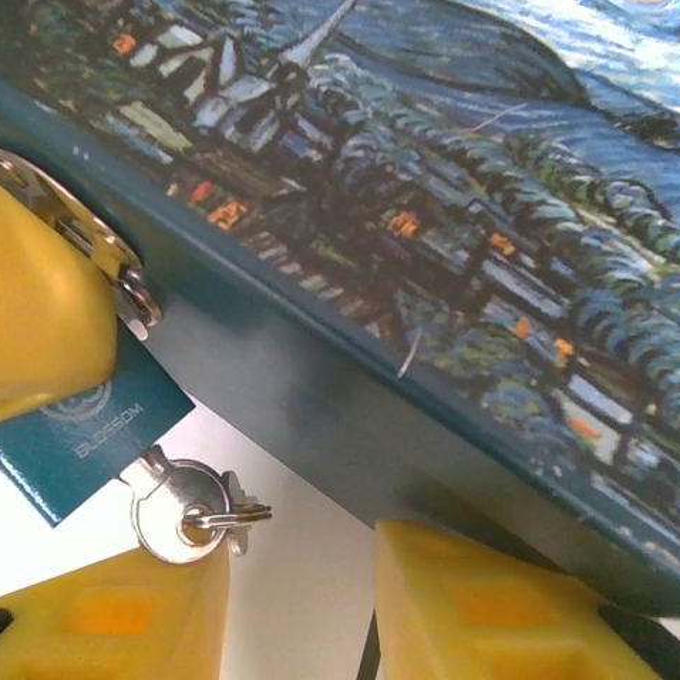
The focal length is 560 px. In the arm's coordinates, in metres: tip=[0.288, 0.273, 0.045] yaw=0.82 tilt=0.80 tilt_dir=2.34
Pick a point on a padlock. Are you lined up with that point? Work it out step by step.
Padlock: at (81, 431)
Spot straight below the gripper: (292, 549)
Error right in the image: about -0.029 m
Error up in the image: about 0.015 m
Image right, in the arm's axes = (cos(yaw), sin(yaw)) = (cos(0.82), sin(0.82)) = (0.682, 0.731)
Image up, in the arm's axes = (-sin(yaw), cos(yaw)) = (-0.731, 0.682)
Move = error right * image right + error up * image up = -0.029 * (0.682, 0.731) + 0.015 * (-0.731, 0.682) = (-0.031, -0.011) m
Goal = tip + move = (0.288, 0.273) + (-0.031, -0.011) = (0.257, 0.262) m
Distance to move = sqrt((-0.031)^2 + (-0.011)^2) = 0.033 m
Lined up (within 0.02 m)? 0.033 >= 0.02, so no
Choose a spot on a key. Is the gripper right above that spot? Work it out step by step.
Key: at (175, 515)
Spot straight below the gripper: (292, 549)
Error right in the image: about -0.018 m
Error up in the image: about 0.005 m
Image right, in the arm's axes = (cos(yaw), sin(yaw)) = (cos(0.82), sin(0.82)) = (0.682, 0.731)
Image up, in the arm's axes = (-sin(yaw), cos(yaw)) = (-0.731, 0.682)
Move = error right * image right + error up * image up = -0.018 * (0.682, 0.731) + 0.005 * (-0.731, 0.682) = (-0.016, -0.010) m
Goal = tip + move = (0.288, 0.273) + (-0.016, -0.010) = (0.272, 0.263) m
Distance to move = sqrt((-0.016)^2 + (-0.010)^2) = 0.019 m
Lined up (within 0.02 m)? 0.019 < 0.02, so yes
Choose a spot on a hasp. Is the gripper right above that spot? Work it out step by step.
Hasp: at (68, 225)
Spot straight below the gripper: (292, 549)
Error right in the image: about -0.030 m
Error up in the image: about 0.040 m
Image right, in the arm's axes = (cos(yaw), sin(yaw)) = (cos(0.82), sin(0.82)) = (0.682, 0.731)
Image up, in the arm's axes = (-sin(yaw), cos(yaw)) = (-0.731, 0.682)
Move = error right * image right + error up * image up = -0.030 * (0.682, 0.731) + 0.040 * (-0.731, 0.682) = (-0.050, 0.005) m
Goal = tip + move = (0.288, 0.273) + (-0.050, 0.005) = (0.238, 0.278) m
Distance to move = sqrt((-0.050)^2 + 0.005^2) = 0.050 m
Lined up (within 0.02 m)? 0.050 >= 0.02, so no
